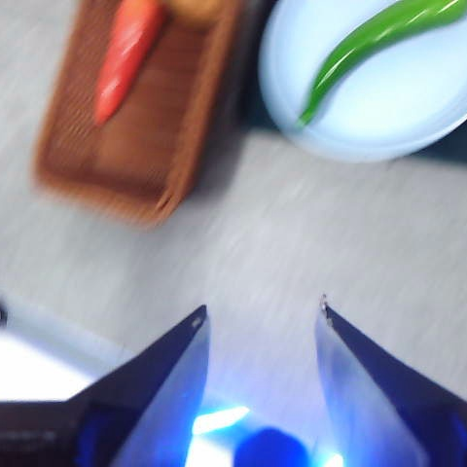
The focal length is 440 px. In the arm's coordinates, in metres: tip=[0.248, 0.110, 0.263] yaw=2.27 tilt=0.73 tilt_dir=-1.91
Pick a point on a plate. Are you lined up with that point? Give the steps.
Plate: pixel (431, 97)
Where the gripper would land if it went straight down: (391, 340)
Offset right in the picture: about 0.045 m
Offset up in the picture: about 0.190 m
Picture right, in the arm's axes = (cos(yaw), sin(yaw)) = (cos(2.27), sin(2.27)) = (-0.644, 0.765)
Picture up, in the arm's axes = (-sin(yaw), cos(yaw)) = (-0.765, -0.644)
Move = offset right * picture right + offset up * picture up = 0.045 * (-0.644, 0.765) + 0.190 * (-0.765, -0.644) = (-0.174, -0.088) m
New position = tip + move = (0.248, 0.110) + (-0.174, -0.088) = (0.074, 0.022) m
Length of the move = sqrt((-0.174)^2 + (-0.088)^2) = 0.195 m
Lined up (within 0.02 m)? 0.195 >= 0.02, so no
